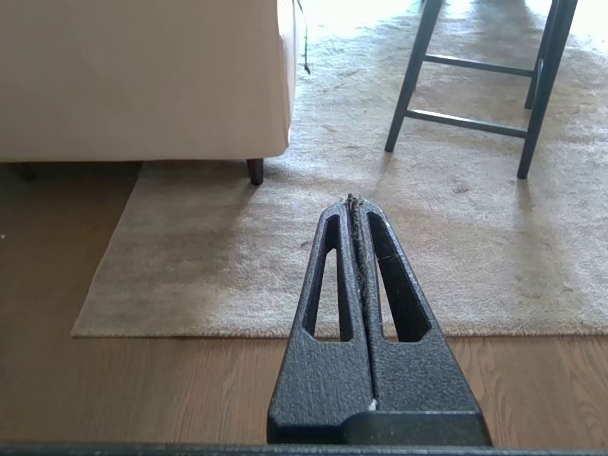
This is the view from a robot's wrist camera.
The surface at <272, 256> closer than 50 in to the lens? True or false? true
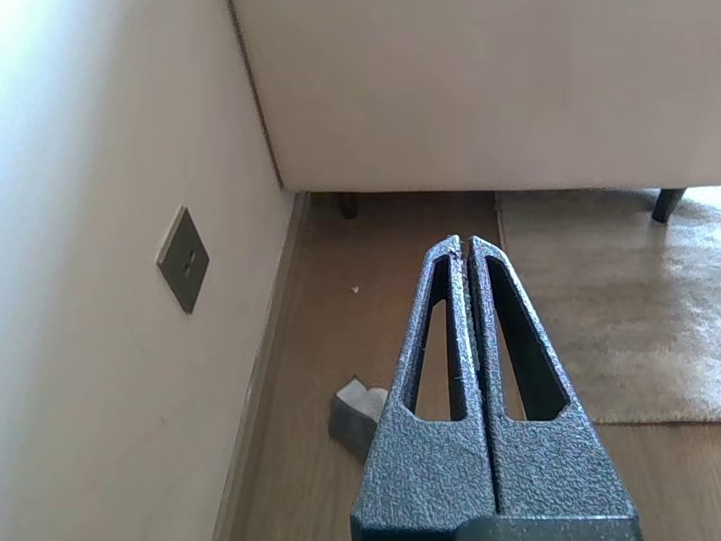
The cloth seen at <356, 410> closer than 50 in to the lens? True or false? true
